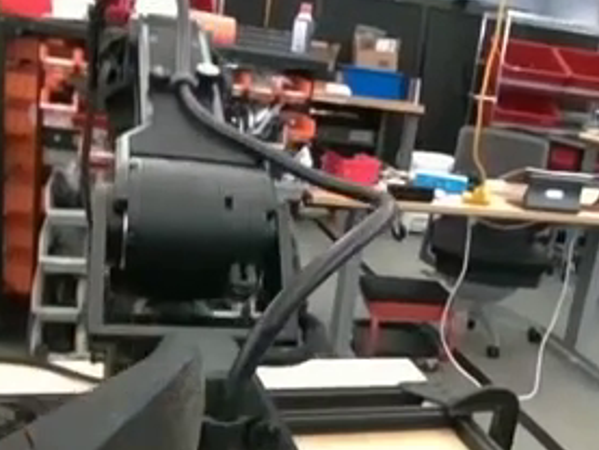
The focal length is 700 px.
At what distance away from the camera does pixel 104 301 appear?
0.842 ft

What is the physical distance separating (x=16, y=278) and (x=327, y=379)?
6.546 feet

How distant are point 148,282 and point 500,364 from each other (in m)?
2.989

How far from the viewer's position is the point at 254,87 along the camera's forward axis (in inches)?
88.99

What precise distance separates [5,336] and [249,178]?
2472 millimetres

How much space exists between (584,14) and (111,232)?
602.0 cm

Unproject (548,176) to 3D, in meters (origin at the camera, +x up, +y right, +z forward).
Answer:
(0.181, 0.938, 2.591)

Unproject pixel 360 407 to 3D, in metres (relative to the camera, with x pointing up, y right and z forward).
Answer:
(-0.208, 0.070, 0.787)

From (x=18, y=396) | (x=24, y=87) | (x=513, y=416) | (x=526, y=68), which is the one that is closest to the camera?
(x=18, y=396)

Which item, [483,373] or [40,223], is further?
[483,373]

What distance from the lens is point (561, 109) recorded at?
4897 millimetres

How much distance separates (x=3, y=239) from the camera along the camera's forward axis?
253.1cm

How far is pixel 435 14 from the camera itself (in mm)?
5111

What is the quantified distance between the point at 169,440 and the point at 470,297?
9.908ft

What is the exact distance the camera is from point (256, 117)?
7.425ft

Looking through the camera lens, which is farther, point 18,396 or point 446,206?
point 446,206

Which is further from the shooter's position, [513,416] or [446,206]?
[446,206]

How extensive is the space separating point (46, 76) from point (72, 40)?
160 millimetres

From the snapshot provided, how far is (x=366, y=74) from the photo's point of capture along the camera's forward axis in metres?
4.701

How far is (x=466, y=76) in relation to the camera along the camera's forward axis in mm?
5084

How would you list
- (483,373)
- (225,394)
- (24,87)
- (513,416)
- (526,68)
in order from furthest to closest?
(526,68)
(483,373)
(24,87)
(513,416)
(225,394)

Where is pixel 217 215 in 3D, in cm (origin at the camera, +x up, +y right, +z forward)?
(0.3, -3.0, 26.5)

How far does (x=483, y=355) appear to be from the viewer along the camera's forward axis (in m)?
3.083
